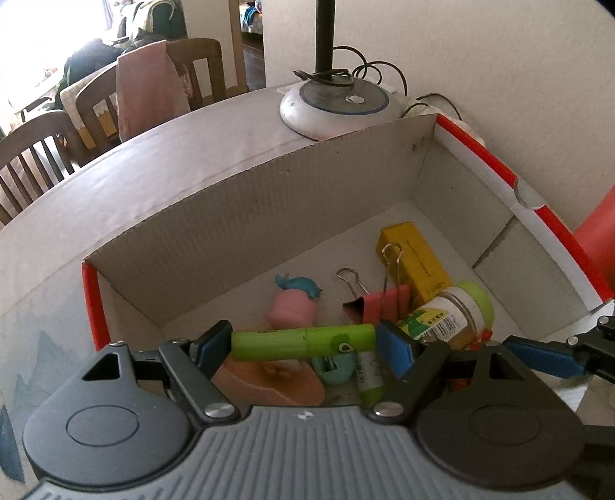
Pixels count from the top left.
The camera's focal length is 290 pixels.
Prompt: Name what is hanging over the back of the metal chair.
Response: The chair is wooden rather than metal, and a pink cloth hangs over its back.

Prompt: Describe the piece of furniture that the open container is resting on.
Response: The container is resting on a pale table with wooden chairs beside it.

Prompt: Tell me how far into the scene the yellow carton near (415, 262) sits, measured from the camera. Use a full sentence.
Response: The yellow carton near (415, 262) has a depth from the camera of 20.4 cm.

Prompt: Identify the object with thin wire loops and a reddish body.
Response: It is a binder clip.

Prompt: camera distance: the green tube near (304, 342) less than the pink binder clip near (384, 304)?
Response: yes

